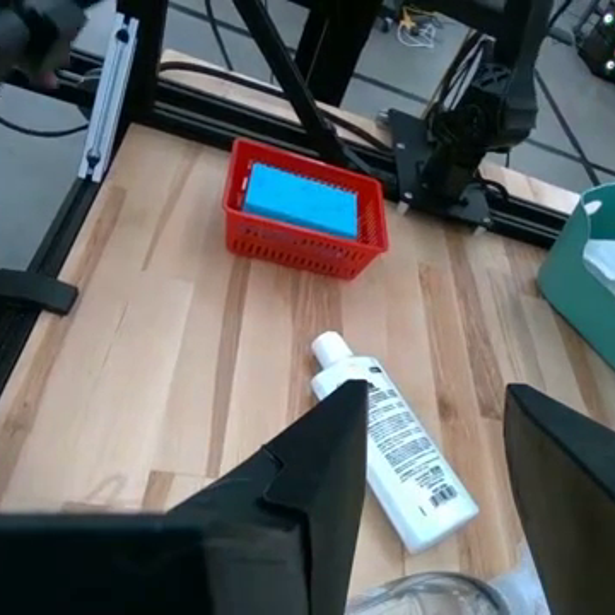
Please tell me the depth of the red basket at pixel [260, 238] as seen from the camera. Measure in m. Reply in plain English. From the viewpoint of this photo, the red basket at pixel [260, 238] is 0.497 meters away.
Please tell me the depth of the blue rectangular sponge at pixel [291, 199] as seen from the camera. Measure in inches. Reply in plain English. The distance between the lens and the blue rectangular sponge at pixel [291, 199] is 19.8 inches.
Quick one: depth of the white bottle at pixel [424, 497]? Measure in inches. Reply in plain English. The distance from the camera to the white bottle at pixel [424, 497] is 15.2 inches.
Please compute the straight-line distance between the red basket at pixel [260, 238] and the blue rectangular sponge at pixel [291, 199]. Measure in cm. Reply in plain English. Straight-line distance, the red basket at pixel [260, 238] to the blue rectangular sponge at pixel [291, 199]: 4.5 centimeters.
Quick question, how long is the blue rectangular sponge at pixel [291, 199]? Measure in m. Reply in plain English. The longest measurement of the blue rectangular sponge at pixel [291, 199] is around 0.102 meters.
